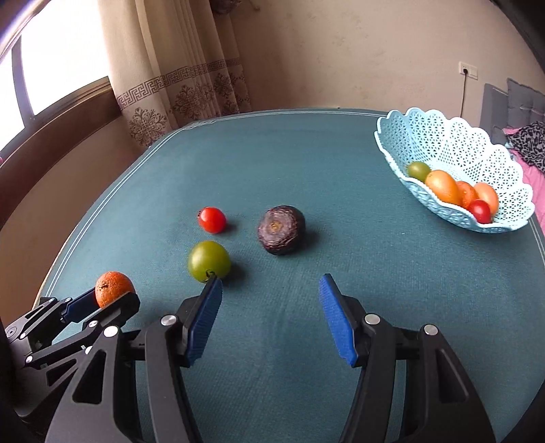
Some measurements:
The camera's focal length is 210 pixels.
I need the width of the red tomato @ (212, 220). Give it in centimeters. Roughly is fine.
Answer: 3
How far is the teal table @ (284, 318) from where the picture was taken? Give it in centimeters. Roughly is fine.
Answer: 14
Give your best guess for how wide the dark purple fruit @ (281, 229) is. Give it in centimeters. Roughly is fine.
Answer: 4
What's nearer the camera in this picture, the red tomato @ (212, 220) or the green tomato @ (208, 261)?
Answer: green tomato
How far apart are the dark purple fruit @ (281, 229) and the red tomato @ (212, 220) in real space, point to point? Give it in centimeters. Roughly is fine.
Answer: 7
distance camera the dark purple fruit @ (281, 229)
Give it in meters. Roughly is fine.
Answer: 0.17
